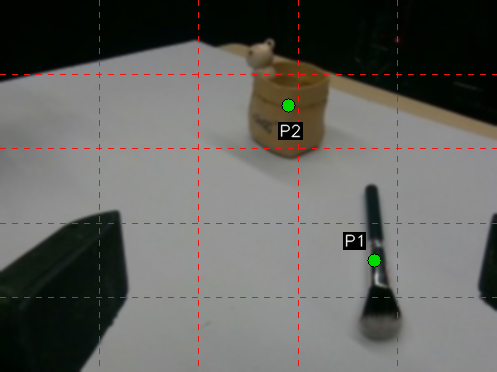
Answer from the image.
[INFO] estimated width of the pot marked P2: 3.0 in
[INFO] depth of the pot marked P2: 13.6 in
